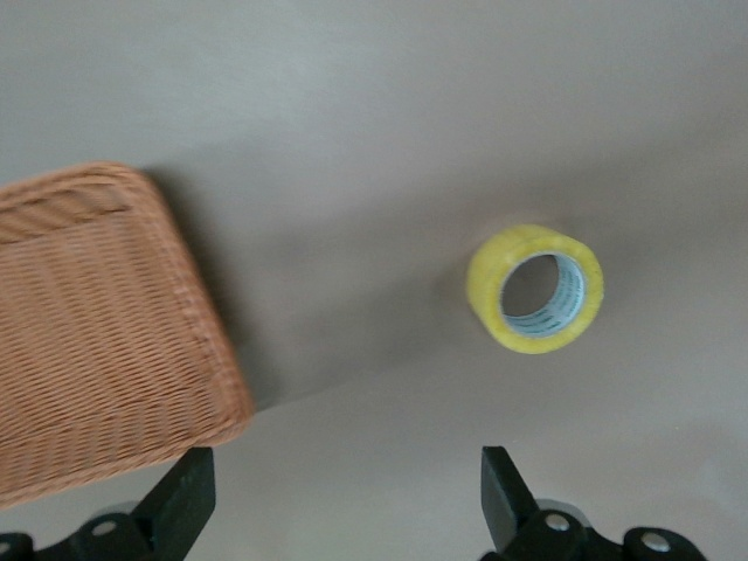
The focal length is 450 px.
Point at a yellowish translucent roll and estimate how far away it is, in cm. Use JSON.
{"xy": [539, 332], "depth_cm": 41.5}
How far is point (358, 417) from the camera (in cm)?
45.8
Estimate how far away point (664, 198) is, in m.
0.42
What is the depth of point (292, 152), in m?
0.38
